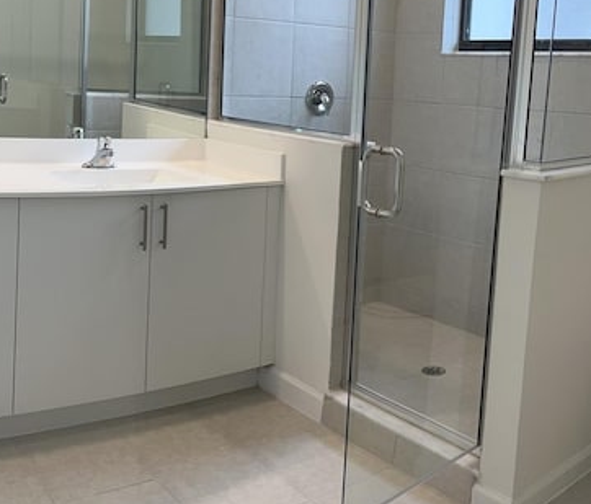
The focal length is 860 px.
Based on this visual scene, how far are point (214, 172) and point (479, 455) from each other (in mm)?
1425

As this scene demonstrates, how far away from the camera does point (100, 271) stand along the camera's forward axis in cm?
270

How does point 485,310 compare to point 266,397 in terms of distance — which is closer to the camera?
point 485,310

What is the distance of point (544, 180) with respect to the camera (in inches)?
89.7

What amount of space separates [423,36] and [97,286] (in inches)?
50.2

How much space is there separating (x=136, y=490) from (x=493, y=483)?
39.9 inches

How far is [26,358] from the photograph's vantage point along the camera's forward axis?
2604 millimetres

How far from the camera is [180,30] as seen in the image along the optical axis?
3.33 m

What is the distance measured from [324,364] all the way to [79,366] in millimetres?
842

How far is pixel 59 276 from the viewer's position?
262cm

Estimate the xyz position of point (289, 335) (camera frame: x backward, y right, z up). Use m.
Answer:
(-3.15, -0.02, -0.30)

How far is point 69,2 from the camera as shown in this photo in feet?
9.82

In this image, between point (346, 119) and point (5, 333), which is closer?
point (5, 333)

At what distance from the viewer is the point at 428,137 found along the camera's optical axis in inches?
102

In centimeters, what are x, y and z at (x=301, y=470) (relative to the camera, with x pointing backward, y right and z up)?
(-267, 2, -68)

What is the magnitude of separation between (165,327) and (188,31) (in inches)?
48.0

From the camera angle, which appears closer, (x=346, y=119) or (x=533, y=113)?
(x=533, y=113)

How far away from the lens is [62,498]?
238cm

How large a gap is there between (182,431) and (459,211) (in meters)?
1.17

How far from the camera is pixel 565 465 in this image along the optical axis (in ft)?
8.66

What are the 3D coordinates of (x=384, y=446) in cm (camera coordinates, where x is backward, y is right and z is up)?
(-266, 27, -60)
